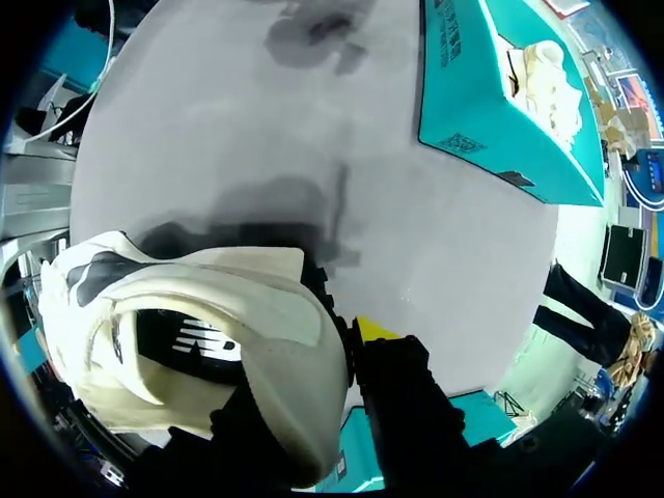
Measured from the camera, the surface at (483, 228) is 10 in away.
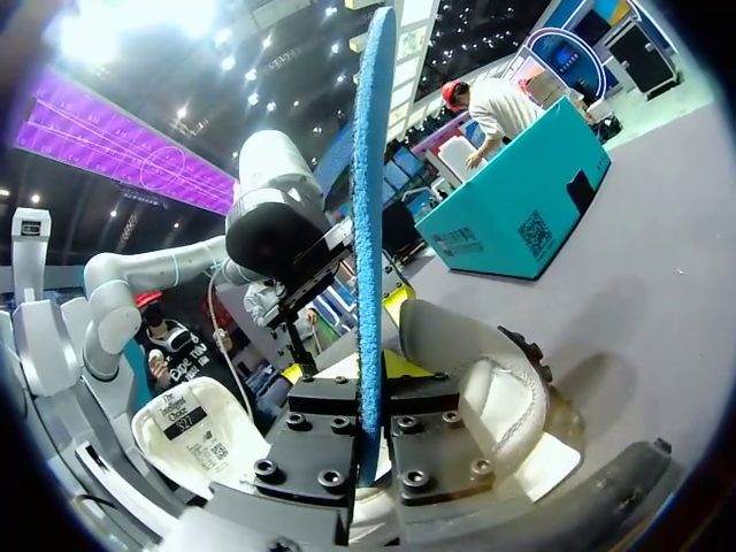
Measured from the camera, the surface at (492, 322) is 10 in away.
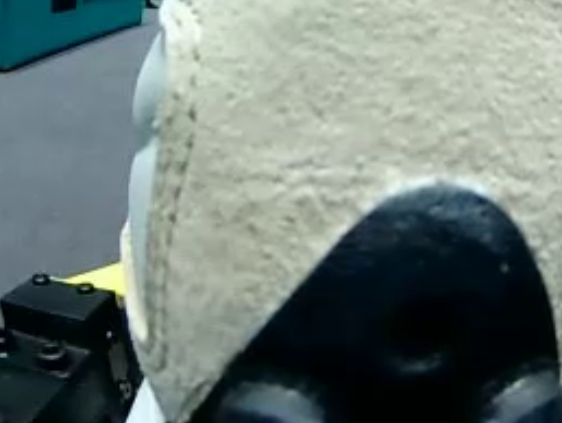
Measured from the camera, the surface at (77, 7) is 17 in away.
